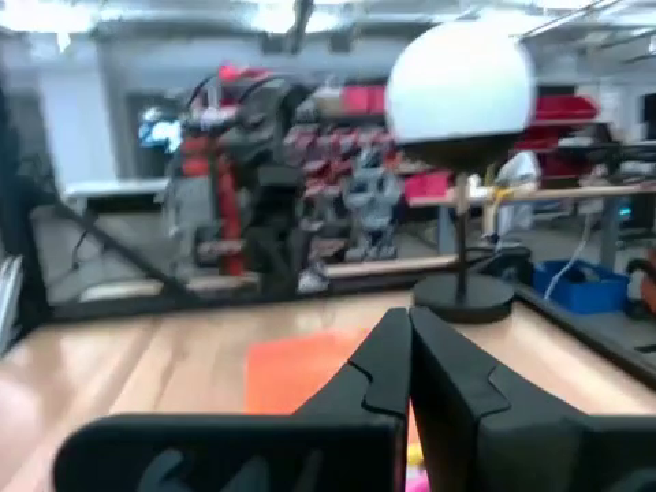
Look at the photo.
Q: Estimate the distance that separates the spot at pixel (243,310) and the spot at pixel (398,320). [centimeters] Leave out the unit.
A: 63.8
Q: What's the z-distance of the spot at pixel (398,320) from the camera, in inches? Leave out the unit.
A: 3.7
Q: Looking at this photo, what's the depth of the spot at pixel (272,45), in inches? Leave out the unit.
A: 176.6
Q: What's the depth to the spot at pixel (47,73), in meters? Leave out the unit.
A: 4.309
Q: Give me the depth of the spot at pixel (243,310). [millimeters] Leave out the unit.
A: 709
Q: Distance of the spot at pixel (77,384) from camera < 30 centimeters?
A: No.
